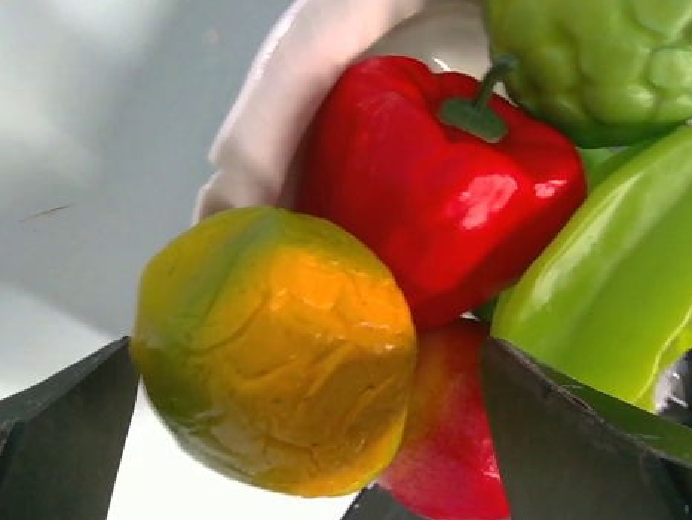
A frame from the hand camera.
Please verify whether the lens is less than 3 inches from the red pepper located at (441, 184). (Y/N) N.
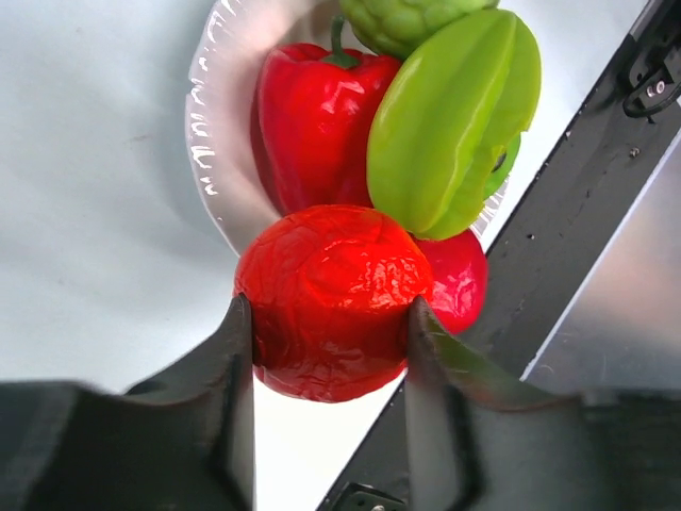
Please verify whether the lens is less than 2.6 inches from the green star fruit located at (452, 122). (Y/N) N.
